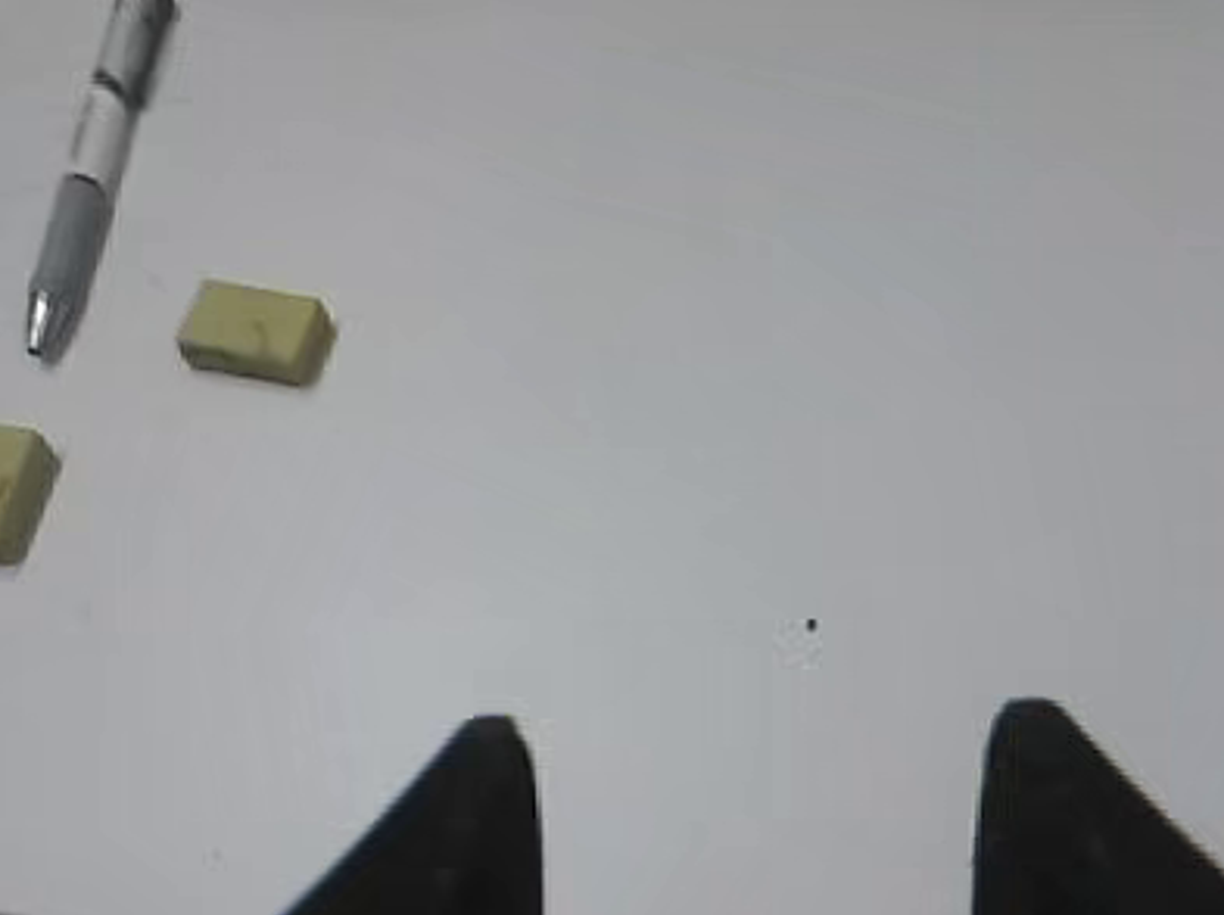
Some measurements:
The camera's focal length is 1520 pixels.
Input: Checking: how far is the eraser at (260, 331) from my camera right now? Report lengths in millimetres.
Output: About 385mm
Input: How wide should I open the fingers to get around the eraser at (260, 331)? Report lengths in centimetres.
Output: About 2.3cm
